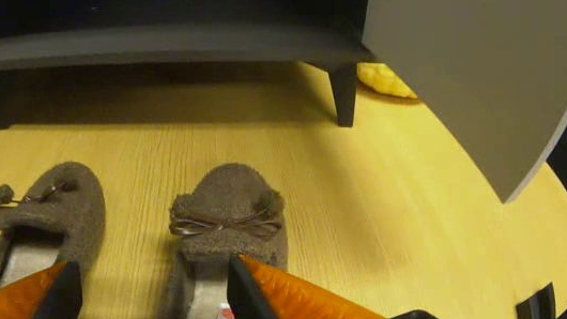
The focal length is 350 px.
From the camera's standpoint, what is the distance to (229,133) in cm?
40.3

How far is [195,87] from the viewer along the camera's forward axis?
1.550 ft

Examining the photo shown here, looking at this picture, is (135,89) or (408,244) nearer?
(408,244)

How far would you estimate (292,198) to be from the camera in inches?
13.30

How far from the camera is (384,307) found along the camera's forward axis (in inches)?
10.22

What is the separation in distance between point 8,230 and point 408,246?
0.344 meters

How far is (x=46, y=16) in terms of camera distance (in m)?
0.362

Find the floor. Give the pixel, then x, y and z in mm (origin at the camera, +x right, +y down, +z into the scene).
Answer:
(422, 227), at (151, 80, 331)

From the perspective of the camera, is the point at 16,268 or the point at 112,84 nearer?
the point at 16,268

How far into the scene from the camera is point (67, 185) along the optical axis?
232mm

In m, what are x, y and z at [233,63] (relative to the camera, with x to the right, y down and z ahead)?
(-0.076, -0.177, 0.538)

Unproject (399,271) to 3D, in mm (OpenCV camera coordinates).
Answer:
(116, 114, 289)

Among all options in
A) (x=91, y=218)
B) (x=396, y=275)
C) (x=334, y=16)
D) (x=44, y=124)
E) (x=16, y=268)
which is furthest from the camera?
(x=334, y=16)

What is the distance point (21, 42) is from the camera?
28.8cm

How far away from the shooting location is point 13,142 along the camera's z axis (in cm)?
32.4

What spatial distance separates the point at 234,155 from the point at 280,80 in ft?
0.650

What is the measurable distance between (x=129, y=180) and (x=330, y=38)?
0.934 ft

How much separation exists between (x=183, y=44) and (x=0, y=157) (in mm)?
270
